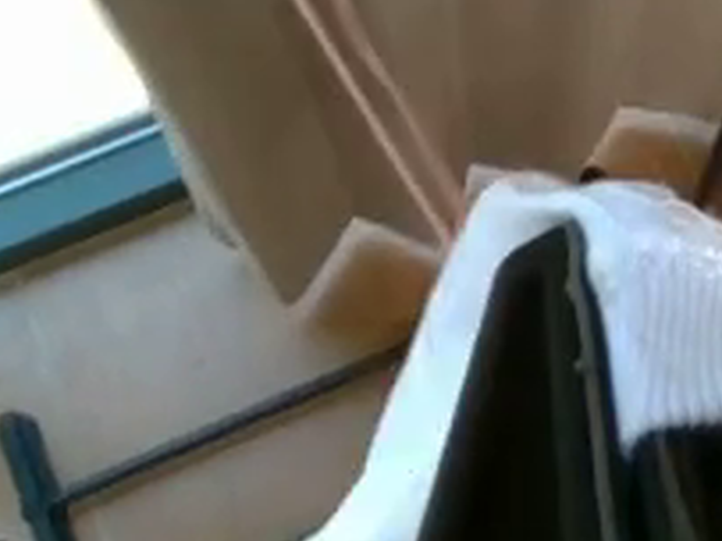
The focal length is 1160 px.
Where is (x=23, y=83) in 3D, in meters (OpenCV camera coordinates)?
(-0.373, -0.209, 1.365)

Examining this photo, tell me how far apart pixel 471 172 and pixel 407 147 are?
6.11 inches

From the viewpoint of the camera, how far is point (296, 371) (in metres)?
1.44

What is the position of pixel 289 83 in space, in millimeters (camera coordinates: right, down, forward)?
(-62, -172, 1095)

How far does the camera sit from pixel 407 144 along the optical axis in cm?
127.7

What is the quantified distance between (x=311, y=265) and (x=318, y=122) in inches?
11.37

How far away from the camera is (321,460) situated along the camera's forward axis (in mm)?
1406

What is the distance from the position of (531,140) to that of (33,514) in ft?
2.44

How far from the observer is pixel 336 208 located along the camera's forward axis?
137.6cm

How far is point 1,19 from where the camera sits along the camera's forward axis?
1257 millimetres

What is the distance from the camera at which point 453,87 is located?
1.22m

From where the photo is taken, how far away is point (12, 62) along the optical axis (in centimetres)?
132.5

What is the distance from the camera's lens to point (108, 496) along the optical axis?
1422 mm

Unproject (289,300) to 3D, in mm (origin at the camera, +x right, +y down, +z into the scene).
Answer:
(-82, 37, 1436)

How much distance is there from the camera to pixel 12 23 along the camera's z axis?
1.27 meters
